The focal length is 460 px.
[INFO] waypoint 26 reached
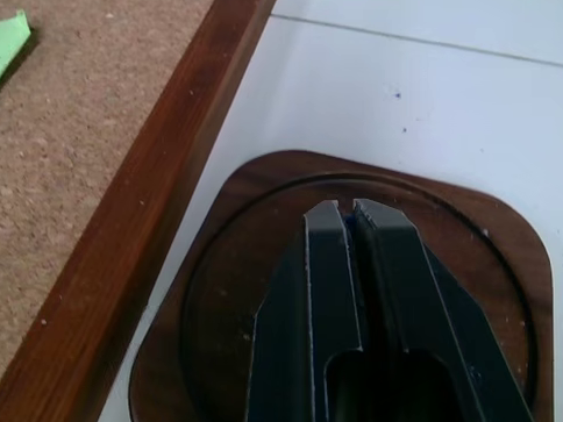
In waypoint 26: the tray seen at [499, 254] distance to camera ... 123 mm
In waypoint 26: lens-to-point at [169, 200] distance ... 127 mm
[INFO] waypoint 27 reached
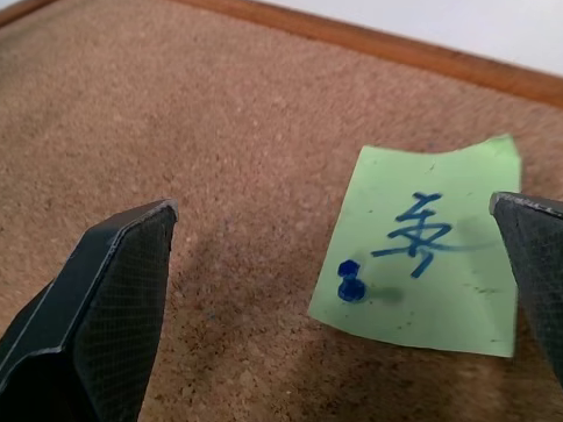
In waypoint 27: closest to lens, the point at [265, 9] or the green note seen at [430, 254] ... the green note seen at [430, 254]
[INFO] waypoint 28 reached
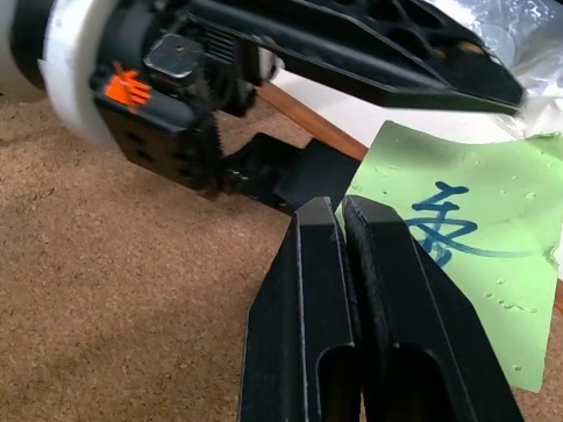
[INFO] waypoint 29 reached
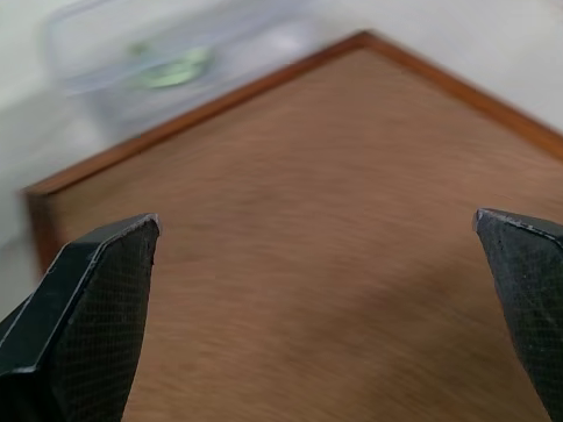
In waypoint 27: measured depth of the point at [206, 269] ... 135 mm
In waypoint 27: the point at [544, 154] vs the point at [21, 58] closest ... the point at [544, 154]
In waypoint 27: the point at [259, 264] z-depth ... 135 mm
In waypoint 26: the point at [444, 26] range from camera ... 189 mm
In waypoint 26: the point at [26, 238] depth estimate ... 123 mm
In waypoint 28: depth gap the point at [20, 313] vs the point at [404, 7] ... 56 mm
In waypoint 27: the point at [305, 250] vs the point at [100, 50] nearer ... the point at [305, 250]
